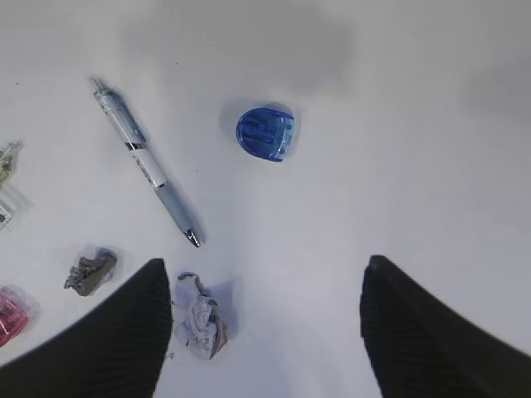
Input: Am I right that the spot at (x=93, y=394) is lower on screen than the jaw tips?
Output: Yes.
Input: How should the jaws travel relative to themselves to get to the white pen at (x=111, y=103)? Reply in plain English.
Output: 4.3 in to the left, 0.1 in up and 8.0 in forward in the hand's frame.
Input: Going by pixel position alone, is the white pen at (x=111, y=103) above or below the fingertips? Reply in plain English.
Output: The white pen at (x=111, y=103) appears above the fingertips in the photo.
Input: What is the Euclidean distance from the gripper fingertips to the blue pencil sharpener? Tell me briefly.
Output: Something like 7.4 in.
